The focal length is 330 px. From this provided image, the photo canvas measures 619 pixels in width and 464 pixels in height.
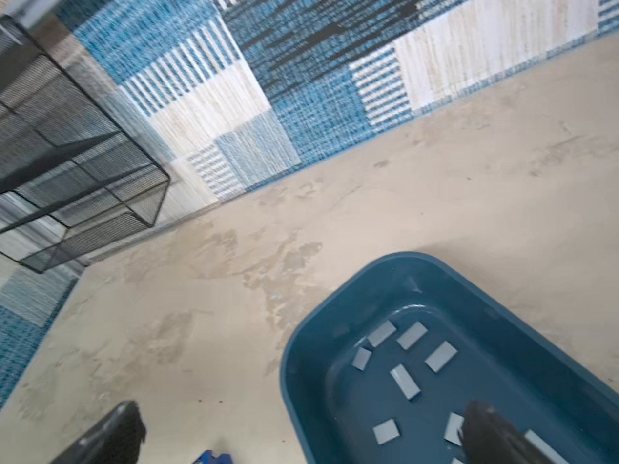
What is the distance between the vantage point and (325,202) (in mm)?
503

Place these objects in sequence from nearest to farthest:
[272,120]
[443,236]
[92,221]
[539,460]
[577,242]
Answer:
1. [539,460]
2. [577,242]
3. [443,236]
4. [272,120]
5. [92,221]

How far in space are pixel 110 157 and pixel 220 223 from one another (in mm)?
242

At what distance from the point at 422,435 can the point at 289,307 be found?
0.648 feet

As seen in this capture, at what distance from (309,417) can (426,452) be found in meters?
0.091

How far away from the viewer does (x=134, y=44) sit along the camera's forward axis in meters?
0.505

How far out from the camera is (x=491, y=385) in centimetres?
25.5

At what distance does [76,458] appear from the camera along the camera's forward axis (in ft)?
0.229

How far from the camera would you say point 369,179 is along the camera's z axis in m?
0.488

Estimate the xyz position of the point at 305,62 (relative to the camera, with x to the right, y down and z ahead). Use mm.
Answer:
(-7, -247, 517)

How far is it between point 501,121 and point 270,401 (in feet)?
1.399

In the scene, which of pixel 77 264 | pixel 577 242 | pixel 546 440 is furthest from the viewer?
pixel 77 264

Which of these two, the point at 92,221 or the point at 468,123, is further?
the point at 92,221

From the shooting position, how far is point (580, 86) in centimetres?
41.0

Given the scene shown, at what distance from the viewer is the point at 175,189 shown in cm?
68.5

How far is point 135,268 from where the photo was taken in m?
0.665

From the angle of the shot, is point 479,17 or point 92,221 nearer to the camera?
point 479,17

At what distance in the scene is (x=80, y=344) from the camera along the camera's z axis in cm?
58.1

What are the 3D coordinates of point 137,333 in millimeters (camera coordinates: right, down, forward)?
(-277, 153, 522)

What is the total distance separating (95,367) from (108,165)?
0.347m

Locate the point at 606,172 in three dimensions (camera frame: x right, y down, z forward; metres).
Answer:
(0.287, -0.053, 0.327)

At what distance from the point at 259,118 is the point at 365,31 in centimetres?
21.1

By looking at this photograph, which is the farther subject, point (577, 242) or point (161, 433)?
point (161, 433)
